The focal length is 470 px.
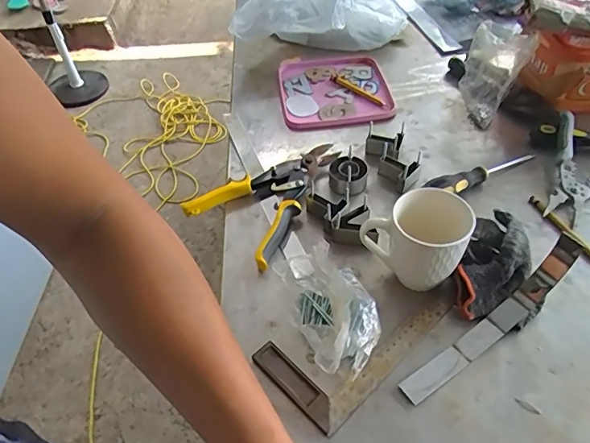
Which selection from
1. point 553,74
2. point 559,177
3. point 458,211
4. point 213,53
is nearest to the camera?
point 458,211

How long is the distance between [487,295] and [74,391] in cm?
115.7

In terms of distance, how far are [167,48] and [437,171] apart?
6.854 ft

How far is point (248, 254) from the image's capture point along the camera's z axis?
24.01 inches

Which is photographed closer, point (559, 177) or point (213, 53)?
point (559, 177)

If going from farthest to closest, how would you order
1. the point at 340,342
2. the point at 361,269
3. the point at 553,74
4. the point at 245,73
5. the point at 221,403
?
the point at 245,73 → the point at 553,74 → the point at 361,269 → the point at 340,342 → the point at 221,403

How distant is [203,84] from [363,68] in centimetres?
147.4

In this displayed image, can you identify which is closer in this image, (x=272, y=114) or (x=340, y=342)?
(x=340, y=342)

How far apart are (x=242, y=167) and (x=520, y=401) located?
467 millimetres

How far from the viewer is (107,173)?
332 mm

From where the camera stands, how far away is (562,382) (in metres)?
0.483

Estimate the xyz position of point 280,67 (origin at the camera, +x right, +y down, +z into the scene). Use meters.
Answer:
(-0.027, -0.286, 0.877)

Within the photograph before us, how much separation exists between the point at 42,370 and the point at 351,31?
120.3cm

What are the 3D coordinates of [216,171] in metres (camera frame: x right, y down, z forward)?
(-0.300, -0.188, 1.797)

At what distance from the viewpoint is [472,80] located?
0.797 meters

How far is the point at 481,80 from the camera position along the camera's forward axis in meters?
0.787

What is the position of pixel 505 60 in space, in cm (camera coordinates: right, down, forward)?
(34.0, -25.9, 76.2)

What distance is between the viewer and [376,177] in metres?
0.700

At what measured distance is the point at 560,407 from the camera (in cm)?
46.3

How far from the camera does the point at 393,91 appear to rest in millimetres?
823

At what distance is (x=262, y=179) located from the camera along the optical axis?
0.674 meters

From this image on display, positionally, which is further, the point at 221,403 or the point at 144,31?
the point at 144,31

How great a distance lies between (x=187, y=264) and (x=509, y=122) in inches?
25.09
